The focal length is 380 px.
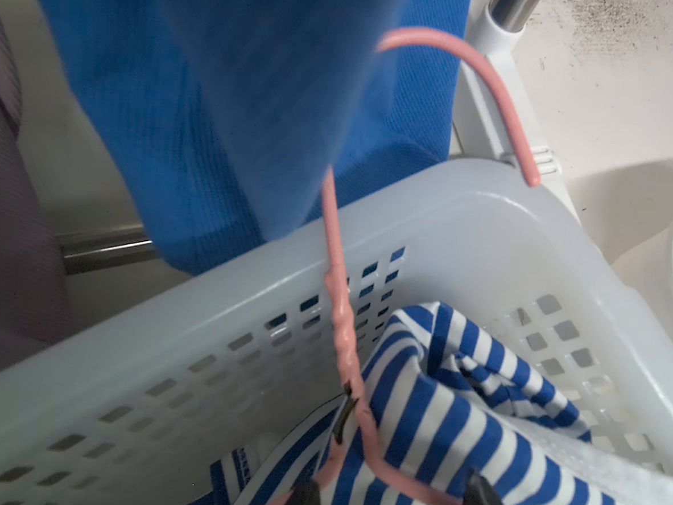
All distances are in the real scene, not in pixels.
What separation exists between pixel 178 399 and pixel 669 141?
15.29 inches

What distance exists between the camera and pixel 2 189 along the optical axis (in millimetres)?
150

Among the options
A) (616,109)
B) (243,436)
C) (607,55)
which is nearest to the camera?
(243,436)

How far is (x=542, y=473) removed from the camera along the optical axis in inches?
3.83

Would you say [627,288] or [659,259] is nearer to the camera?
[627,288]

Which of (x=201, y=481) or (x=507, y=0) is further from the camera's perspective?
(x=507, y=0)

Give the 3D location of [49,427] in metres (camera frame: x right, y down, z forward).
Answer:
(-0.063, 0.037, 0.094)

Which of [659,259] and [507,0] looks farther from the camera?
[507,0]

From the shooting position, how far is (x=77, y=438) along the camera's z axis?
0.333ft

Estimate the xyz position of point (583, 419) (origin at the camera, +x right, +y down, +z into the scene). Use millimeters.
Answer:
(90, 57, 123)

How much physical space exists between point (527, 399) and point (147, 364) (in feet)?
0.386

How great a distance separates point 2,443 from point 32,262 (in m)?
0.078

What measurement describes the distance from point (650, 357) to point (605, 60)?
30.6 centimetres

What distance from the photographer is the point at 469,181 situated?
0.118 meters

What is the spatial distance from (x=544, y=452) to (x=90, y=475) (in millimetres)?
130

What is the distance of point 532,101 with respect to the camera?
0.276 meters

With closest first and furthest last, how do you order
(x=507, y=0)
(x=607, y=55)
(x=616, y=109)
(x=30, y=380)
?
(x=30, y=380) < (x=507, y=0) < (x=616, y=109) < (x=607, y=55)

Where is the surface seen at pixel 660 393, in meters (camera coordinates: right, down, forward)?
(0.098, 0.040, 0.100)

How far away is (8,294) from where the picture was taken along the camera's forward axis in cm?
14.3

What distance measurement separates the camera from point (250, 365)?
0.122 meters

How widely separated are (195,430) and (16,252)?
8.4cm

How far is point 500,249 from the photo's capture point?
0.126m

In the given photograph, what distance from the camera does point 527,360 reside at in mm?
136
